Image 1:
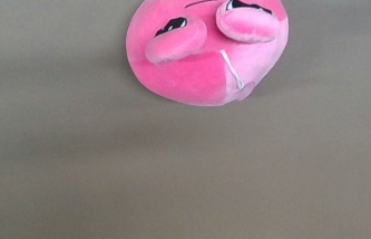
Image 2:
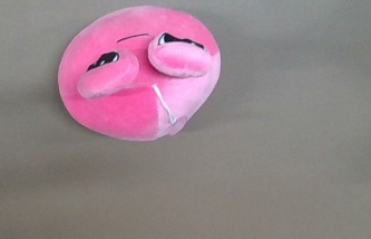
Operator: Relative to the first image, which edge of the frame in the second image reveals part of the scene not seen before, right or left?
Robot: right
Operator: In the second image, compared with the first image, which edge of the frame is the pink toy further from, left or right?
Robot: right
